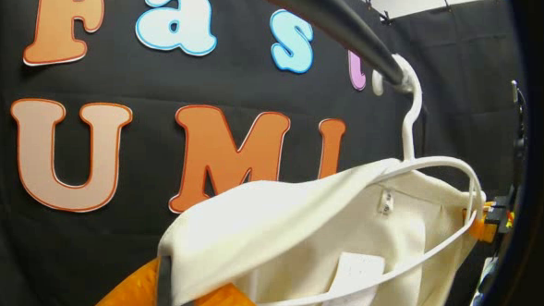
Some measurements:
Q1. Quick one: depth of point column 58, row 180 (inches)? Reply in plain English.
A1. Its depth is about 21 in.

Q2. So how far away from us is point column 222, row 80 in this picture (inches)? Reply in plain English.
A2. Roughly 29 in.

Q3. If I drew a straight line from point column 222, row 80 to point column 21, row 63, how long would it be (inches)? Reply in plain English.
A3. 21 in or so.

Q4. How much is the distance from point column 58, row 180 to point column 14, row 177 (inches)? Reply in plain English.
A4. Approximately 5 in.

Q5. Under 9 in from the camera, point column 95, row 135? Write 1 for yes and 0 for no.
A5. 0

